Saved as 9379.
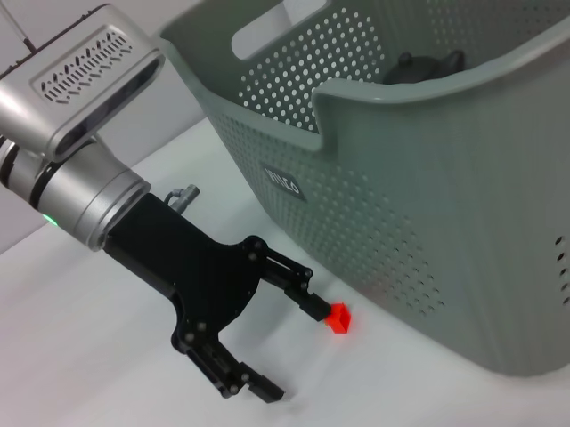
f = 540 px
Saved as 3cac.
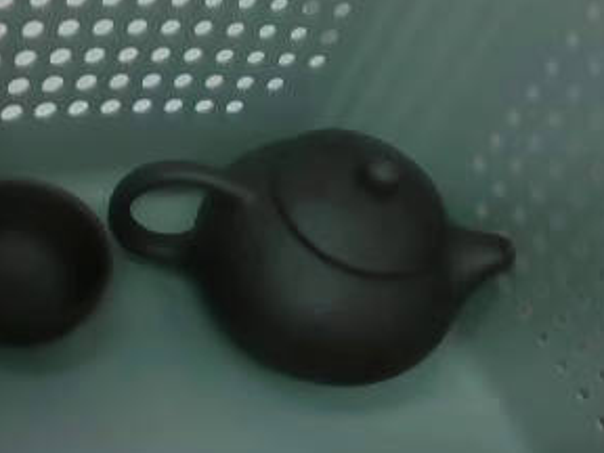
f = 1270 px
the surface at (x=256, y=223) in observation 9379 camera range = 0.526 m
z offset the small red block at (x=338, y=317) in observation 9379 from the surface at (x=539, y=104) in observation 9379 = 0.194 m
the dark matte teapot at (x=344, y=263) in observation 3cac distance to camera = 0.356 m
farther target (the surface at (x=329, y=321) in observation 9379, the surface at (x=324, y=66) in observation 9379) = the surface at (x=324, y=66) in observation 9379
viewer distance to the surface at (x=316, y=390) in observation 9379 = 0.352 m
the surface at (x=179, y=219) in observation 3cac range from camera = 0.397 m
